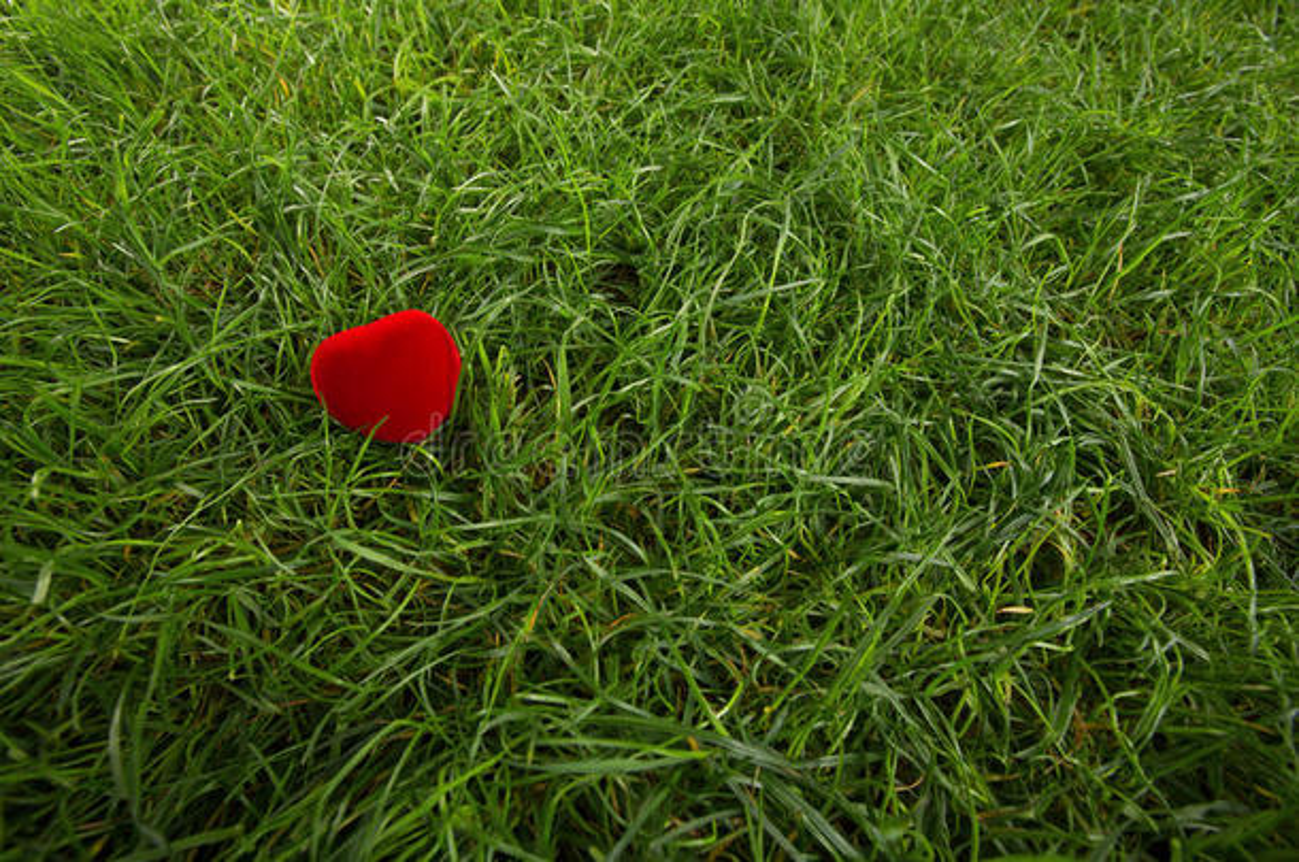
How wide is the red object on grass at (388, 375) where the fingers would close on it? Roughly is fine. Approx. 50 mm
